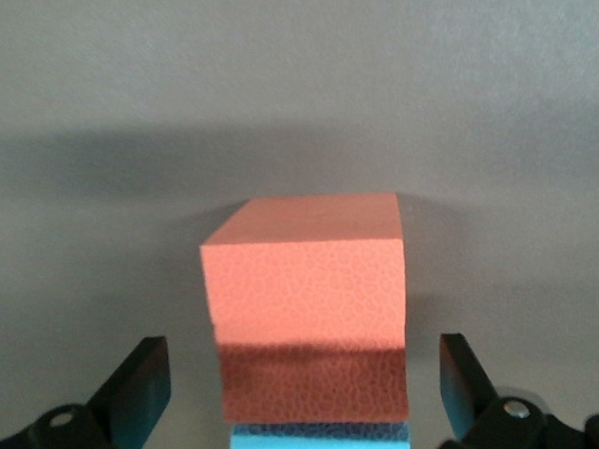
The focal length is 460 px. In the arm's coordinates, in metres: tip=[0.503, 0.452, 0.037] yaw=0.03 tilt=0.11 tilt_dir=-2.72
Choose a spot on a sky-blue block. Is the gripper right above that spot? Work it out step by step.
Sky-blue block: pixel (253, 440)
Spot straight below the gripper: (306, 341)
Offset right in the picture ≈ -0.014 m
Offset up in the picture ≈ -0.022 m
Picture right, in the arm's axes = (cos(yaw), sin(yaw)) = (cos(0.03), sin(0.03)) = (1.000, 0.030)
Picture up, in the arm's axes = (-sin(yaw), cos(yaw)) = (-0.030, 1.000)
Move = offset right × picture right + offset up × picture up = -0.014 × (1.000, 0.030) + (-0.022) × (-0.030, 1.000) = (-0.013, -0.022) m
Target = tip + move = (0.503, 0.452) + (-0.013, -0.022) = (0.490, 0.430) m
Length of the move = √((-0.013)² + (-0.022)²) = 0.026 m
Lined up (within 0.02 m)? 0.026 ≥ 0.02, so no
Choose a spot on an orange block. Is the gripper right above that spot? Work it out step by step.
Orange block: pixel (305, 272)
Spot straight below the gripper: (306, 341)
Offset right in the picture ≈ 0.005 m
Offset up in the picture ≈ 0.037 m
Picture right, in the arm's axes = (cos(yaw), sin(yaw)) = (cos(0.03), sin(0.03)) = (1.000, 0.030)
Picture up, in the arm's axes = (-sin(yaw), cos(yaw)) = (-0.030, 1.000)
Move = offset right × picture right + offset up × picture up = 0.005 × (1.000, 0.030) + 0.037 × (-0.030, 1.000) = (0.004, 0.037) m
Target = tip + move = (0.503, 0.452) + (0.004, 0.037) = (0.507, 0.489) m
Length of the move = √(0.004² + 0.037²) = 0.037 m
Lined up (within 0.02 m)? 0.037 ≥ 0.02, so no
